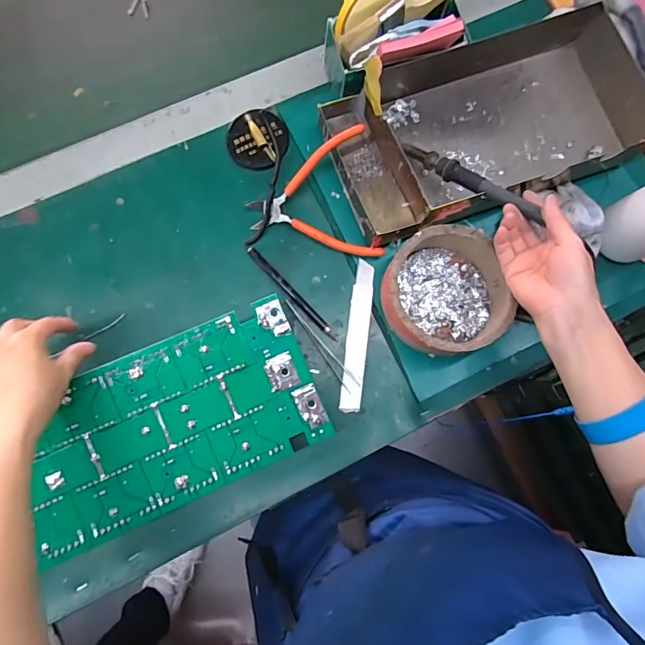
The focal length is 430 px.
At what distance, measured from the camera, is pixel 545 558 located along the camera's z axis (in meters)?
0.231

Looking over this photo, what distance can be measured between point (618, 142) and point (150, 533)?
0.643 m

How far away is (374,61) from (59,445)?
1.481 ft

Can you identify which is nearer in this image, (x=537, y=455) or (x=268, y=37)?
(x=268, y=37)

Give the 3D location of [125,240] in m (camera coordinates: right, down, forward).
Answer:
(-0.213, -0.089, 0.462)

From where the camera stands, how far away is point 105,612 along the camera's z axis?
1.145 metres

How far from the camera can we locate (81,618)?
43.88 inches

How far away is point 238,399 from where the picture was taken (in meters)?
0.394

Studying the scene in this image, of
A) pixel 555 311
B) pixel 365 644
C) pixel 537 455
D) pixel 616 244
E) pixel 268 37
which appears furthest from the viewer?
pixel 537 455

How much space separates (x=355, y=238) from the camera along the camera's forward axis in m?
0.466

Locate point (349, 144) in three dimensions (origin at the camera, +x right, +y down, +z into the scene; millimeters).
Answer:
(30, -199, 472)

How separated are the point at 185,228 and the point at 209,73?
0.634ft

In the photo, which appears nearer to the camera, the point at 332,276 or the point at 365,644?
the point at 365,644

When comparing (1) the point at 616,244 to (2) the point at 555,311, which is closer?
(2) the point at 555,311

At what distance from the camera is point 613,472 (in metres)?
0.354

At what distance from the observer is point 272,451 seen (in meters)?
0.397

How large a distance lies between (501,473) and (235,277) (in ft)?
2.998

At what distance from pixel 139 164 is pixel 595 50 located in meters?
0.525

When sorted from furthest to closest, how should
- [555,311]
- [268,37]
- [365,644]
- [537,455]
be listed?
[537,455]
[268,37]
[555,311]
[365,644]

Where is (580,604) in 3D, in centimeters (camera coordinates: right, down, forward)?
(11.3, 12.3, 19.8)

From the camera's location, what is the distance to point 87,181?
18.43 inches

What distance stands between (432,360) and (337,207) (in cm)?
19.3

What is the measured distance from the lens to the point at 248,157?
1.560 ft
